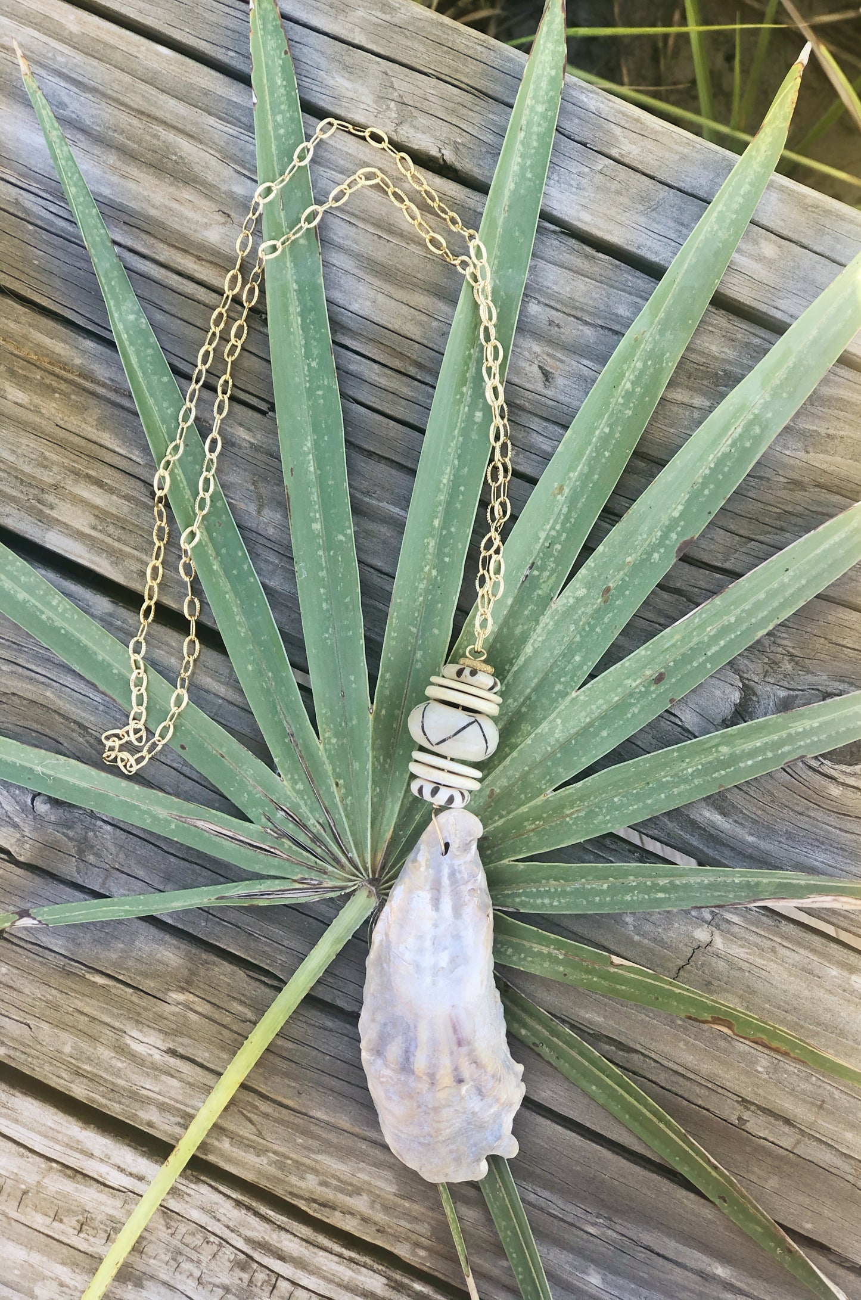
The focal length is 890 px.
Determine whether the necklace or the stacked bead at pixel column 454, row 732 is larger by longest dimension.
necklace

need distance the gold chain at pixel column 497, row 476 to the necklace at pixel column 453, row 733
Answer in cm. Number only.
8.5

will need to grip the necklace, how wide is it
Answer in cm. Number only.
10.2

What's the minimum gripper opening that fits around the stacked bead at pixel column 454, row 732? Answer in cm. Number only.
2.4

What's the z-distance of the stacked bead at pixel column 454, row 732 from the camera? Answer in cm. Number only.
22.5

